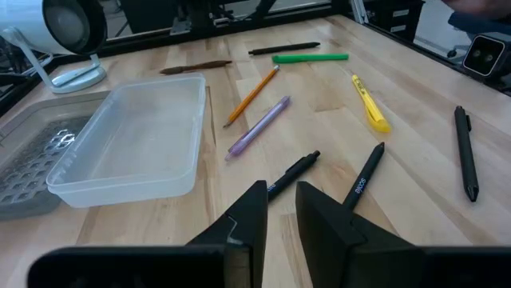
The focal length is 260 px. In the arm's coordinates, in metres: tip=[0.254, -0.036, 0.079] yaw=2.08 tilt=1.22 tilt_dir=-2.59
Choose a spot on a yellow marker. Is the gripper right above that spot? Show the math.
Yellow marker: pixel (378, 122)
Going straight down, the gripper lands: below the image
Error right in the image ~ 0.122 m
Error up in the image ~ 0.181 m
Image right, in the arm's axes = (cos(yaw), sin(yaw)) = (cos(2.08), sin(2.08)) = (-0.487, 0.873)
Image up, in the arm's axes = (-sin(yaw), cos(yaw)) = (-0.873, -0.487)
Move = error right * image right + error up * image up = 0.122 * (-0.487, 0.873) + 0.181 * (-0.873, -0.487) = (-0.217, 0.018) m
New position = tip + move = (0.254, -0.036) + (-0.217, 0.018) = (0.037, -0.018) m
Distance to move = sqrt((-0.217)**2 + 0.018**2) = 0.218 m
Lined up (within 0.02 m)? 0.218 >= 0.02, so no
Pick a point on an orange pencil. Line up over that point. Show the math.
Orange pencil: pixel (243, 104)
Going straight down, the gripper lands: below the image
Error right in the image ~ -0.044 m
Error up in the image ~ 0.259 m
Image right, in the arm's axes = (cos(yaw), sin(yaw)) = (cos(2.08), sin(2.08)) = (-0.487, 0.873)
Image up, in the arm's axes = (-sin(yaw), cos(yaw)) = (-0.873, -0.487)
Move = error right * image right + error up * image up = -0.044 * (-0.487, 0.873) + 0.259 * (-0.873, -0.487) = (-0.205, -0.165) m
New position = tip + move = (0.254, -0.036) + (-0.205, -0.165) = (0.049, -0.201) m
Distance to move = sqrt((-0.205)**2 + (-0.165)**2) = 0.263 m
Lined up to begin with (within 0.02 m)? 0.263 >= 0.02, so no
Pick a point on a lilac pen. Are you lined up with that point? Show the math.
Lilac pen: pixel (249, 136)
Going straight down, the gripper lands: below the image
Error right in the image ~ -0.033 m
Error up in the image ~ 0.177 m
Image right, in the arm's axes = (cos(yaw), sin(yaw)) = (cos(2.08), sin(2.08)) = (-0.487, 0.873)
Image up, in the arm's axes = (-sin(yaw), cos(yaw)) = (-0.873, -0.487)
Move = error right * image right + error up * image up = -0.033 * (-0.487, 0.873) + 0.177 * (-0.873, -0.487) = (-0.138, -0.115) m
New position = tip + move = (0.254, -0.036) + (-0.138, -0.115) = (0.116, -0.151) m
Distance to move = sqrt((-0.138)**2 + (-0.115)**2) = 0.180 m
Lined up (within 0.02 m)? 0.180 >= 0.02, so no
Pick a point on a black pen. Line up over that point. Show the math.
Black pen: pixel (464, 127)
Going straight down, the gripper lands: below the image
Error right in the image ~ 0.205 m
Error up in the image ~ 0.157 m
Image right, in the arm's axes = (cos(yaw), sin(yaw)) = (cos(2.08), sin(2.08)) = (-0.487, 0.873)
Image up, in the arm's axes = (-sin(yaw), cos(yaw)) = (-0.873, -0.487)
Move = error right * image right + error up * image up = 0.205 * (-0.487, 0.873) + 0.157 * (-0.873, -0.487) = (-0.237, 0.103) m
New position = tip + move = (0.254, -0.036) + (-0.237, 0.103) = (0.017, 0.067) m
Distance to move = sqrt((-0.237)**2 + 0.103**2) = 0.258 m
Lined up to begin with (within 0.02 m)? 0.258 >= 0.02, so no
